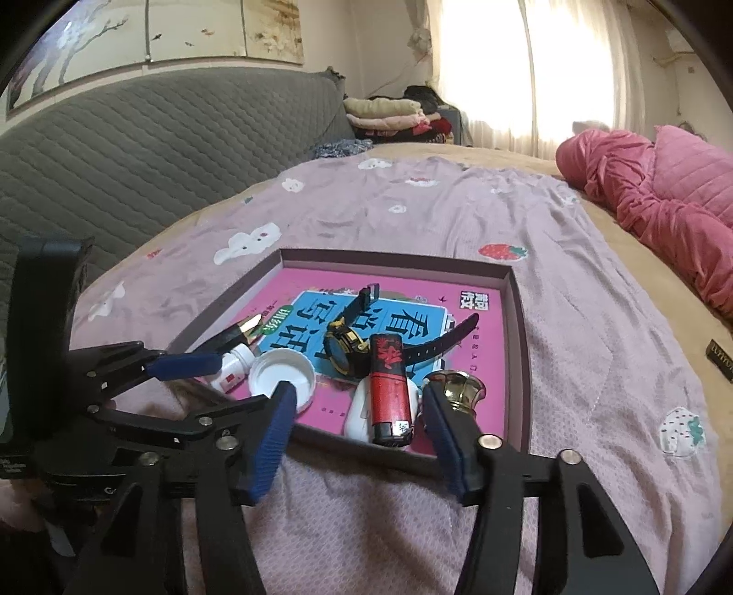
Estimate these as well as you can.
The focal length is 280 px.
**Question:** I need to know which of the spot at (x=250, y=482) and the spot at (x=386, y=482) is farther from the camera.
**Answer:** the spot at (x=386, y=482)

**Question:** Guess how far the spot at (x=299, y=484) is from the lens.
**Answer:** 6.4 in

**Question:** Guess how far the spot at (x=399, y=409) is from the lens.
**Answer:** 6.1 in

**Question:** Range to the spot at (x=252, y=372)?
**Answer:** 7.7 in

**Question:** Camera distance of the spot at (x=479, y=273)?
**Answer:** 11.6 in

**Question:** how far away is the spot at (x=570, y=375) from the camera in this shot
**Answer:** 7.5 in

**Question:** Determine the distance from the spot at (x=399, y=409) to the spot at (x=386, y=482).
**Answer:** 2.0 in

